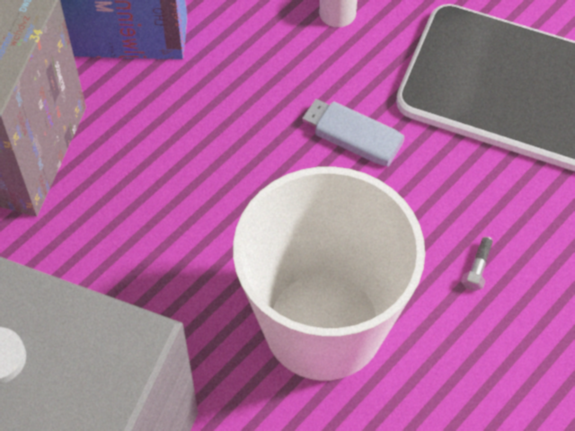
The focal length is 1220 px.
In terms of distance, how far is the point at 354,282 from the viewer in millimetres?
583

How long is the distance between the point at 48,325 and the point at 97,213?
148 millimetres

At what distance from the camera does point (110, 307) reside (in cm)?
46.9

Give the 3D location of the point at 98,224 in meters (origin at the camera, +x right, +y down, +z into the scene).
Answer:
(-0.094, 0.004, 0.604)

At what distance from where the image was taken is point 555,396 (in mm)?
560

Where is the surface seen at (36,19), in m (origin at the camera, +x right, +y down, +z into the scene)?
(-0.114, -0.089, 0.554)

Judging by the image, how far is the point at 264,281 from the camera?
0.556m

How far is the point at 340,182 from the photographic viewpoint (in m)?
0.532

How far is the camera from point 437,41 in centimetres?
65.0

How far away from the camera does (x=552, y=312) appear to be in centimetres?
58.1

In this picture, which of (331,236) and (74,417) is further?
(331,236)

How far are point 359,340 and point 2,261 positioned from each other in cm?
14.9

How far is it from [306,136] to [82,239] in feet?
0.415

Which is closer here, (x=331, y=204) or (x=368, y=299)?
(x=331, y=204)

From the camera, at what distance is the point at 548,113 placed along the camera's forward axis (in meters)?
0.628

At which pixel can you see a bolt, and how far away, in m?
[478, 266], 0.584 m

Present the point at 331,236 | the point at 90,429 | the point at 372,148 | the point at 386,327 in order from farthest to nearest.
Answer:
the point at 372,148
the point at 331,236
the point at 386,327
the point at 90,429

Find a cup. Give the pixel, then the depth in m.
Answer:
(327, 268), 0.582 m

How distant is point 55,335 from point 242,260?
0.284ft
